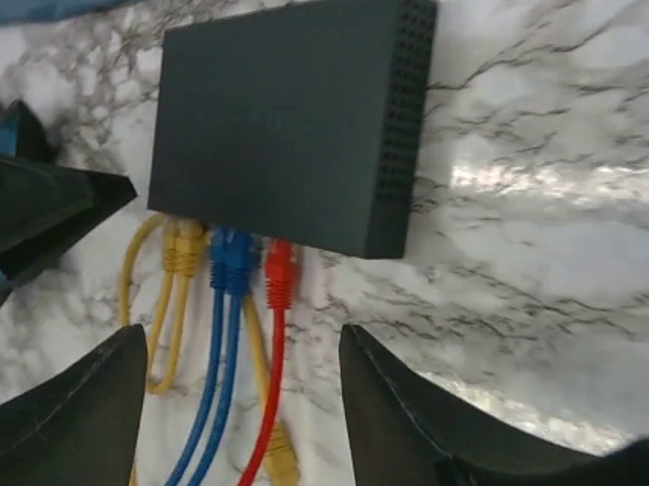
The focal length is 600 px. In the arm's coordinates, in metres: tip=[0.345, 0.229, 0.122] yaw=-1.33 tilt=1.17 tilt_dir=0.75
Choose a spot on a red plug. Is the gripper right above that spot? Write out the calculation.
Red plug: pixel (280, 263)
Where the gripper would land: (466, 323)
Gap right in the image ≈ -0.080 m
Gap up in the image ≈ 0.026 m
Image right, in the arm's axes = (cos(yaw), sin(yaw)) = (cos(-1.33), sin(-1.33)) = (0.238, -0.971)
Image up, in the arm's axes = (-sin(yaw), cos(yaw)) = (0.971, 0.238)
Move = gap right × image right + gap up × image up = -0.080 × (0.238, -0.971) + 0.026 × (0.971, 0.238) = (0.006, 0.084) m
Target = tip + move = (0.345, 0.229) + (0.006, 0.084) = (0.351, 0.313) m
Distance to move = √(0.006² + 0.084²) = 0.084 m
Lined up (within 0.02 m)? 0.084 ≥ 0.02, so no
